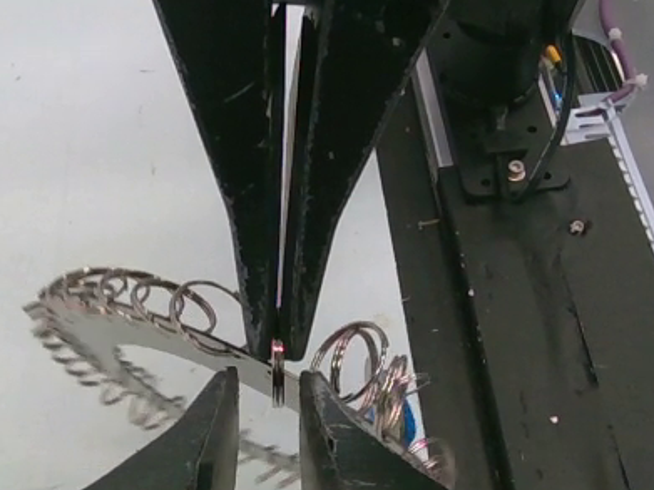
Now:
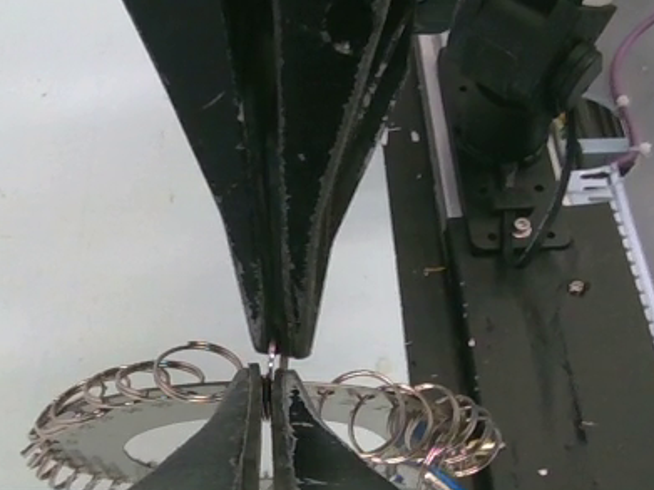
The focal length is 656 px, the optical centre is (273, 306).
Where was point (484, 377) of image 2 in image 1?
[486, 326]
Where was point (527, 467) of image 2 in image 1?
[537, 415]
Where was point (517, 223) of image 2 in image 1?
[511, 165]
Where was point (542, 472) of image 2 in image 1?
[553, 419]
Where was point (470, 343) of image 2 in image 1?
[470, 293]
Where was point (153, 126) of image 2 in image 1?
[130, 100]
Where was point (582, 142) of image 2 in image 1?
[575, 80]
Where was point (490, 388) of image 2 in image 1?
[494, 338]
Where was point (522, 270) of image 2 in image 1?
[520, 212]
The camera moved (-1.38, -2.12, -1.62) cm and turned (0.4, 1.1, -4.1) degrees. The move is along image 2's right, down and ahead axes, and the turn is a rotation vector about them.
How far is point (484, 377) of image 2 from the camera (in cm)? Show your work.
Match in image 1: (486, 326)
Lens distortion: small
With the camera's turn undone = (486, 326) rotated by (-0.4, -1.1, 4.1) degrees = (470, 345)
Disparity in y = 345 - 377 = -32 px
Pixels from centre = 345 - 306 = 39 px
Depth = (focal length * move down - pixels from centre * move ahead) / disparity = (656 * (-2.12) - 39 * (-1.62)) / (-32) = (-1390.72 - (-63.18)) / (-32) = -1327.54 / (-32) = 41.5 cm
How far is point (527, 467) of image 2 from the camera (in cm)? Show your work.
Match in image 1: (537, 415)
Lens distortion: small
With the camera's turn undone = (537, 415) rotated by (-0.4, -1.1, 4.1) degrees = (514, 437)
Disparity in y = 437 - 467 = -30 px
Pixels from centre = 437 - 306 = 131 px
Depth = (focal length * move down - pixels from centre * move ahead) / disparity = (656 * (-2.12) - 131 * (-1.62)) / (-30) = (-1390.72 - (-212.22)) / (-30) = -1178.5 / (-30) = 39.3 cm
